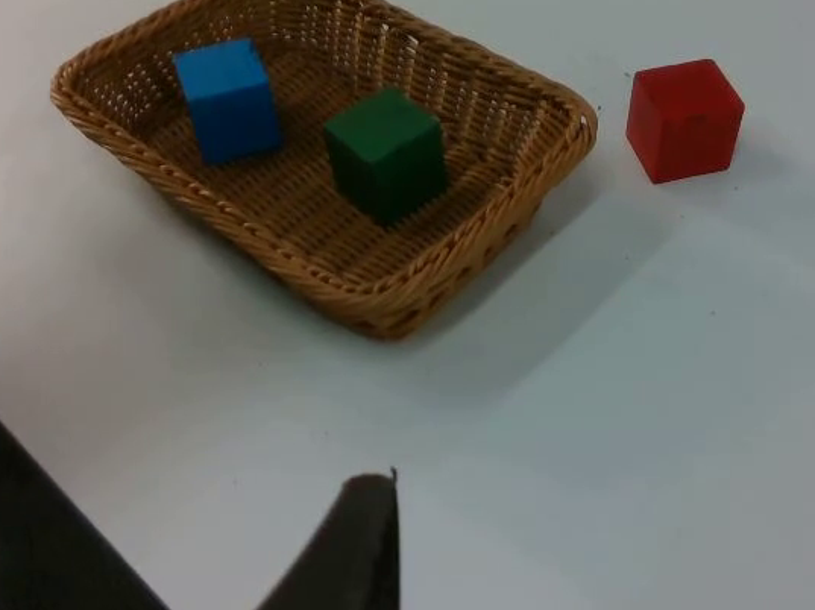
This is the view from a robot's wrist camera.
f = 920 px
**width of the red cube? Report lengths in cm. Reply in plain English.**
roughly 7.2 centimeters

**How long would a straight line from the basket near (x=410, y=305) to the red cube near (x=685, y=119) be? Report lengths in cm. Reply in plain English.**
Approximately 19.6 centimeters.

